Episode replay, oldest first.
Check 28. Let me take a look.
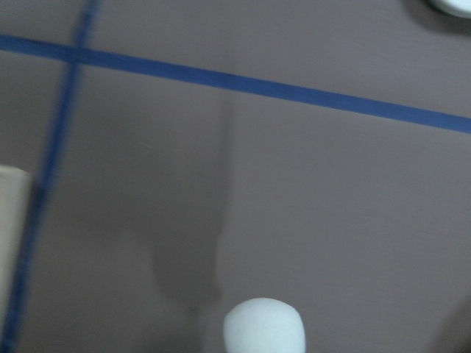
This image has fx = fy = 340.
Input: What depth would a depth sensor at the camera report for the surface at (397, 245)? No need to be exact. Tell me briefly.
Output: Roughly 22 centimeters.
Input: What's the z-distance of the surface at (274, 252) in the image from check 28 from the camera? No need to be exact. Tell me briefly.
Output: 22 centimeters from the camera.
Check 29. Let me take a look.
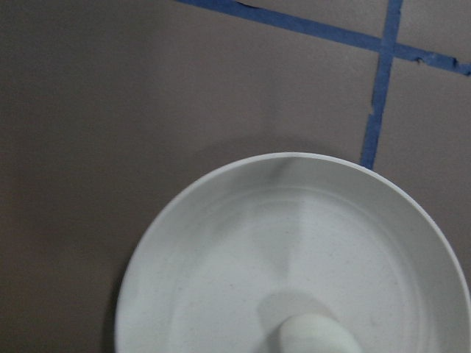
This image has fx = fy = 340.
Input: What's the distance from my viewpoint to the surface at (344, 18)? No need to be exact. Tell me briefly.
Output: Maybe 24 centimeters.
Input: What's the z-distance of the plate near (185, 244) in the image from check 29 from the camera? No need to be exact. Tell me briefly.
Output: It's about 21 centimeters away.
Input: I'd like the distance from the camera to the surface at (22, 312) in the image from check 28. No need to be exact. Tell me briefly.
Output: The surface at (22, 312) in the image from check 28 sits about 21 centimeters away.
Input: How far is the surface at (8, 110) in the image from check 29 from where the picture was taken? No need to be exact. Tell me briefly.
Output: The camera is 21 centimeters from the surface at (8, 110) in the image from check 29.
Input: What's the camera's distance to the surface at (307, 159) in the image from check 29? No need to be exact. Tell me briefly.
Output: It's about 21 centimeters away.
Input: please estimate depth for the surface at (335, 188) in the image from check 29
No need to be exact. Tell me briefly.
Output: Maybe 22 centimeters.
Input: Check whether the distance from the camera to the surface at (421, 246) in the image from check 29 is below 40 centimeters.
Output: yes
